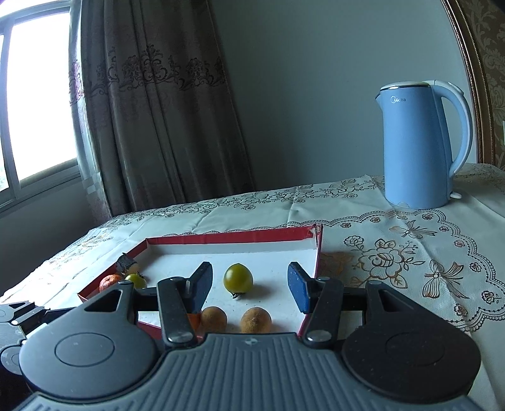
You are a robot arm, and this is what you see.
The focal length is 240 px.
Question: What's the spatial distance between the green fruit at (237, 280) and the pale blue kettle at (419, 167) in metres? Format: JSON
Answer: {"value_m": 0.356}

Question: What's the green fruit at (237, 280)'s width in metres? Format: JSON
Answer: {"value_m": 0.034}

Question: How far is the green fruit at (237, 280) from me, looking through this camera in metres? Format: JSON
Answer: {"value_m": 0.258}

